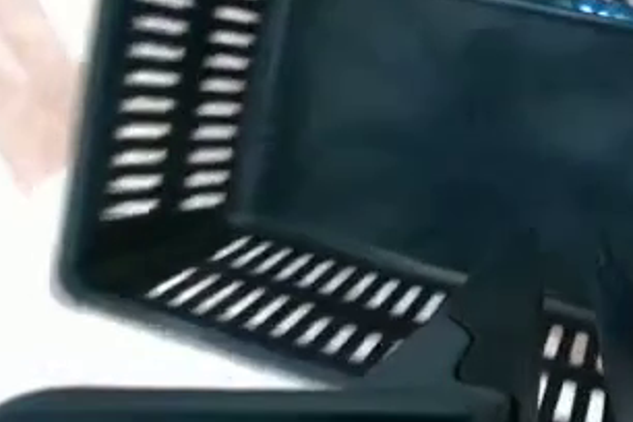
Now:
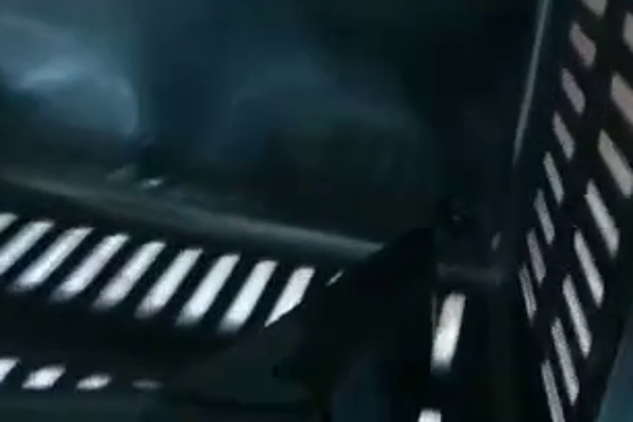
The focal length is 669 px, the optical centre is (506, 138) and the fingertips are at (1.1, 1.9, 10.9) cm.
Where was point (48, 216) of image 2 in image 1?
[353, 264]
